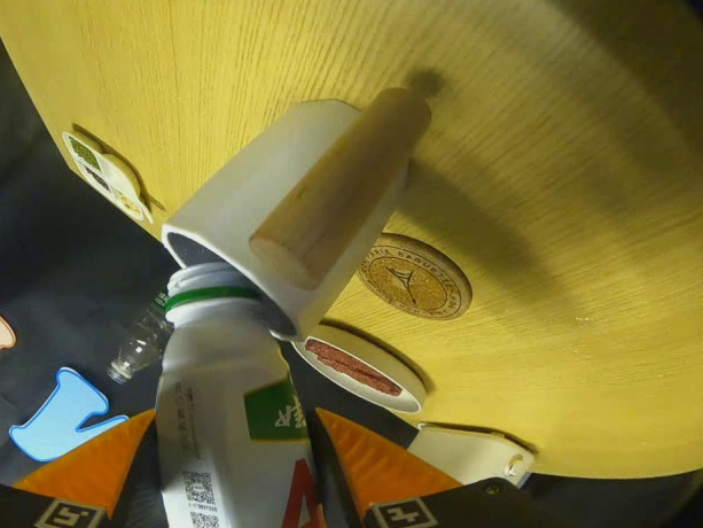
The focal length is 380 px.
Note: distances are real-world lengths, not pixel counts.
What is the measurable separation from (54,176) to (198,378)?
102.9cm

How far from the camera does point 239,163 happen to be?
124 mm

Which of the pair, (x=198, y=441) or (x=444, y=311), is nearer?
(x=198, y=441)

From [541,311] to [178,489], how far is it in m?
0.196

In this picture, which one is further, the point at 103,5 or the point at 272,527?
the point at 103,5

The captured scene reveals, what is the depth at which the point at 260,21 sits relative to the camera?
0.396 ft

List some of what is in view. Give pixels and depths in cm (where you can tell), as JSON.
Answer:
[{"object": "wooden table", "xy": [590, 183]}, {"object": "round cork coaster", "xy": [414, 277], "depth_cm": 22.1}, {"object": "white cup", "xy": [278, 198]}, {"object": "wooden handle", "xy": [342, 183], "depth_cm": 9.0}, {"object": "white plastic bottle", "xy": [237, 460], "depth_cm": 9.3}, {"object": "clear empty bottle", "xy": [138, 341]}]

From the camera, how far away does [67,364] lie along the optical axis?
2.089 feet

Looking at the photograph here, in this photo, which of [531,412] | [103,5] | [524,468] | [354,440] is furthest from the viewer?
[524,468]

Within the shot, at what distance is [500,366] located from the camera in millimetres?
266

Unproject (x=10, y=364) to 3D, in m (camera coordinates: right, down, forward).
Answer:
(-0.781, 0.285, 0.587)

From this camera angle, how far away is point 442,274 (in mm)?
205

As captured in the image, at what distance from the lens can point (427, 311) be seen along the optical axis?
248 millimetres

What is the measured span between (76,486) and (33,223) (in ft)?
3.248

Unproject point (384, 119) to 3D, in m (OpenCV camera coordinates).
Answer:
(0.012, -0.046, 0.099)

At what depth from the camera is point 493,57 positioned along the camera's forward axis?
96 millimetres

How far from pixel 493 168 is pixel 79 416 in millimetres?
899

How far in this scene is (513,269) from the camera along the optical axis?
0.178 meters
